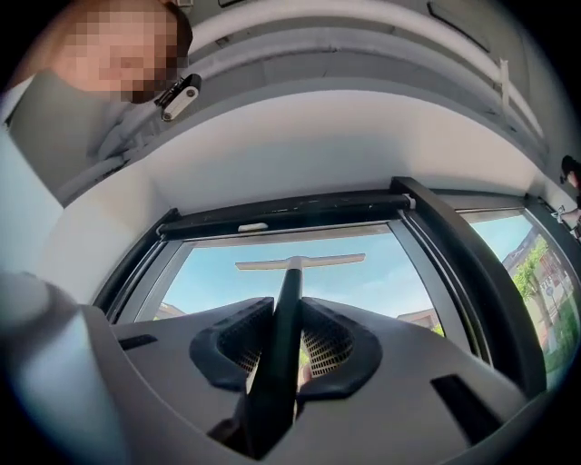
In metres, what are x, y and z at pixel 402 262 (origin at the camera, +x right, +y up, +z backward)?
(0.294, -0.082, -0.285)

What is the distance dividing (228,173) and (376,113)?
0.480 metres

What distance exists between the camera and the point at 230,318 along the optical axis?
65 millimetres

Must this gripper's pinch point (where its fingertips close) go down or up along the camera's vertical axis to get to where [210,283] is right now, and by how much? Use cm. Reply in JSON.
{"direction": "down", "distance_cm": 10.7}

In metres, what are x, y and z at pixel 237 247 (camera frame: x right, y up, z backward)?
(-0.174, -0.061, -0.461)

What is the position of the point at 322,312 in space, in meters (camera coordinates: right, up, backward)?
(0.022, -0.052, -0.078)

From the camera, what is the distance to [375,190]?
412mm

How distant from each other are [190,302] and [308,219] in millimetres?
403

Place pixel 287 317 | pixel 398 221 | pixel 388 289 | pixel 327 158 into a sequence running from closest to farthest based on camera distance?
1. pixel 287 317
2. pixel 388 289
3. pixel 398 221
4. pixel 327 158

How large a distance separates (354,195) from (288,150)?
0.810 feet

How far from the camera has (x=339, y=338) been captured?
6.0cm

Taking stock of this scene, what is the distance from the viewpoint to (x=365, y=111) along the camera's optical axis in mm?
267

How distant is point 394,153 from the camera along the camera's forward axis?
328 millimetres

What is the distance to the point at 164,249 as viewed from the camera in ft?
1.346

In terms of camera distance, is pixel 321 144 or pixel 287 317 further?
pixel 321 144

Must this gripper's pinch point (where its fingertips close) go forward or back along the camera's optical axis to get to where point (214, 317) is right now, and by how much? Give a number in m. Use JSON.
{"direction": "back", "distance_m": 0.043}

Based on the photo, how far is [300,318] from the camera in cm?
9.9

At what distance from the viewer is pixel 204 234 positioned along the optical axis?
1.229 feet

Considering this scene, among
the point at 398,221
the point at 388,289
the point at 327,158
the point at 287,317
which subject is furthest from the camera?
the point at 327,158

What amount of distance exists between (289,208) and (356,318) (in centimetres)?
29.2

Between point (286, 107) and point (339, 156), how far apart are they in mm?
201

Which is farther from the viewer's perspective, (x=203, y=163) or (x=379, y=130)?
(x=203, y=163)

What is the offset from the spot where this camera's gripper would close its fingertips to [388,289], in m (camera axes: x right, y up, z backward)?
(0.237, -0.081, -0.148)

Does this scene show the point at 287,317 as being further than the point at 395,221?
No

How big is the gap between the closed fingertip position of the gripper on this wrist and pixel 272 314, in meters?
0.017

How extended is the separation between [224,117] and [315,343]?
49.5 cm

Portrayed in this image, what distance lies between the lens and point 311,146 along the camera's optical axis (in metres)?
0.350
